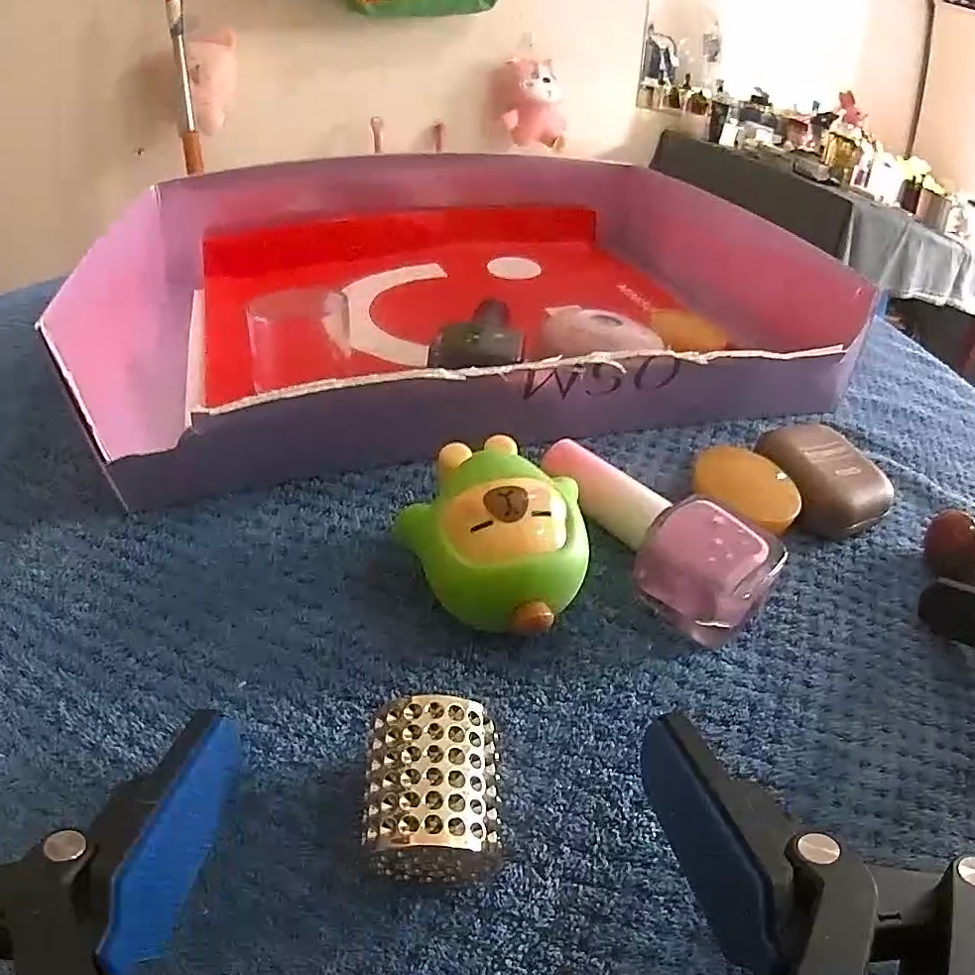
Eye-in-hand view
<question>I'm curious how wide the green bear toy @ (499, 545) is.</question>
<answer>3.9 centimetres</answer>
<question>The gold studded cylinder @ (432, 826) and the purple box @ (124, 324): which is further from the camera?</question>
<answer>the purple box</answer>
